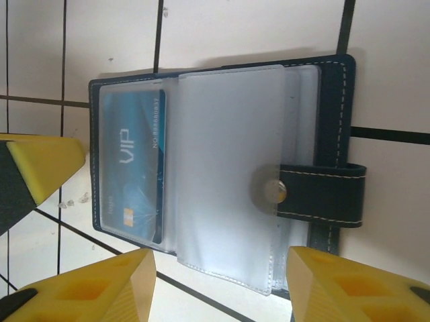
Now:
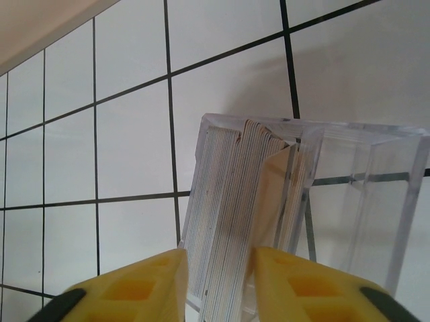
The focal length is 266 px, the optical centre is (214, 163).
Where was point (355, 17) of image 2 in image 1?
out of view
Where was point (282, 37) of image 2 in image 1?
out of view
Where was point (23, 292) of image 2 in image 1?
out of view
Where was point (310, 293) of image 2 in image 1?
on the gripper
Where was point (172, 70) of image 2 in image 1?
out of view
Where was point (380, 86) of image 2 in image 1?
out of view
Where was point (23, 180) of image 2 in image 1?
out of view
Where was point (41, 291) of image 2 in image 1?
out of view
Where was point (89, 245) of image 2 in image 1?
out of view
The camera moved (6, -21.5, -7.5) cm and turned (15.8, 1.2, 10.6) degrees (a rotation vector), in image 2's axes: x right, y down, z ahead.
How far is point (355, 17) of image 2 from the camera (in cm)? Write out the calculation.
Same point in image 1: out of view, so can't triangulate
Depth ≈ 15.3 cm
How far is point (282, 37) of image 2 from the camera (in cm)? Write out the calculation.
Same point in image 1: out of view, so can't triangulate
Depth ≈ 17.5 cm
